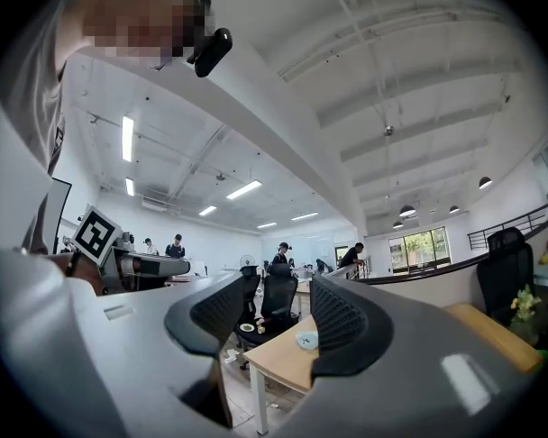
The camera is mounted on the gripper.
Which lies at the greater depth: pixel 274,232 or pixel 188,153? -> pixel 274,232
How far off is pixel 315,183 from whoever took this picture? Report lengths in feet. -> approximately 5.5 feet
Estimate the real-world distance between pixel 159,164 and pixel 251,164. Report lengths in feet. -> approximately 8.6 feet
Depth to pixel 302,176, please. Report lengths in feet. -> approximately 5.1 feet
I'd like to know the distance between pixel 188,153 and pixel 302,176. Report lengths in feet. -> approximately 9.3 feet
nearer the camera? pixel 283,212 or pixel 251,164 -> pixel 251,164
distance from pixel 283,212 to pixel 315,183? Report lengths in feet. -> approximately 17.5 feet
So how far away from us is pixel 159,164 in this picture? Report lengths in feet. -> approximately 9.7 feet
